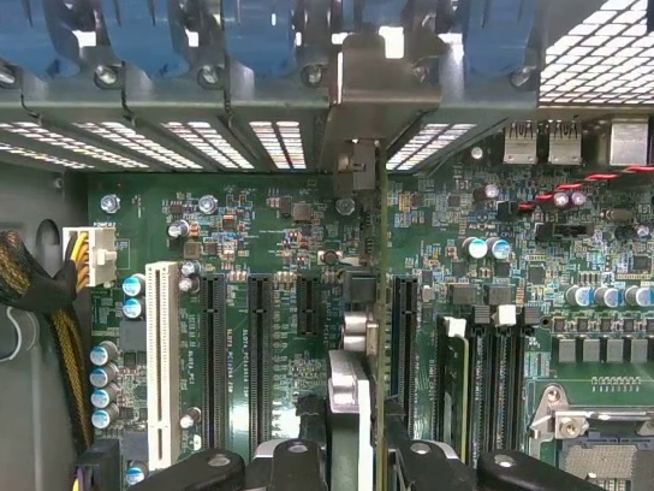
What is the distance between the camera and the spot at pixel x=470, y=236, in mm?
I'd say 205 millimeters.

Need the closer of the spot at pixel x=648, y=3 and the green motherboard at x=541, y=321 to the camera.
That would be the spot at pixel x=648, y=3.

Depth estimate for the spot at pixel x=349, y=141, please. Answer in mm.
The spot at pixel x=349, y=141 sits about 130 millimeters away.

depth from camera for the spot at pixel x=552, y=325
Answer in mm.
206 millimeters or so.

